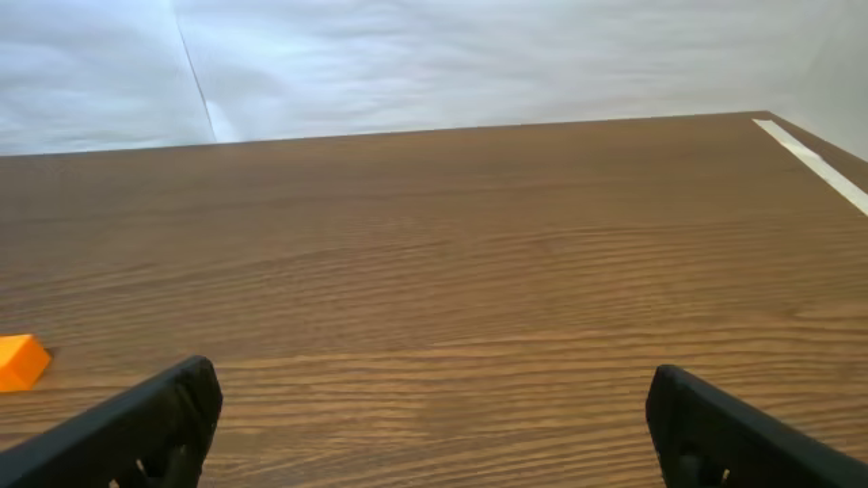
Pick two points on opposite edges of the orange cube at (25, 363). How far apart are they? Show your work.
Actual size ≈ 3.6 cm
Edge pixels: (25, 335), (25, 389)
Apparent size = 389 − 335 = 54 px
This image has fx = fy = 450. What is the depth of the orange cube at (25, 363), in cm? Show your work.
Distance = focal length × actual size / apparent size = 450 × 3.6 / 54 = 30.0 cm
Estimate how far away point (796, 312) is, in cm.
33.7
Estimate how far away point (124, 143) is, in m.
0.595
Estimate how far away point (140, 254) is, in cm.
41.2
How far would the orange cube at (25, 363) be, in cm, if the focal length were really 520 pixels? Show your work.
Distance = focal length × actual size / apparent size = 520 × 3.6 / 54 = 34.7 cm
